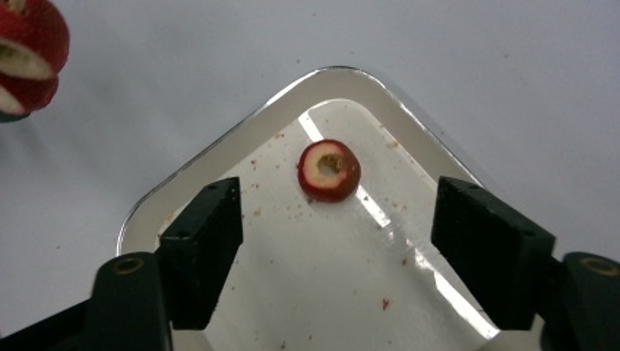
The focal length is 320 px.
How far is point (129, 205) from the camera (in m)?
0.172
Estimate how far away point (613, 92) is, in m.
0.153
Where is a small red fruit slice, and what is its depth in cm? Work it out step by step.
Pixel: (328, 167)
Opposite edges: (329, 139), (329, 201)
Size in pixels = 201 - 139 = 62 px
Actual size ≈ 2.8 cm
Distance from the camera = focal length · actual size / size in pixels = 320 · 2.8 / 62 = 14.5 cm
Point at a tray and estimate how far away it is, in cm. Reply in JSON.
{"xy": [342, 282], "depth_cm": 14.4}
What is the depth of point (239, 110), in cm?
17.8
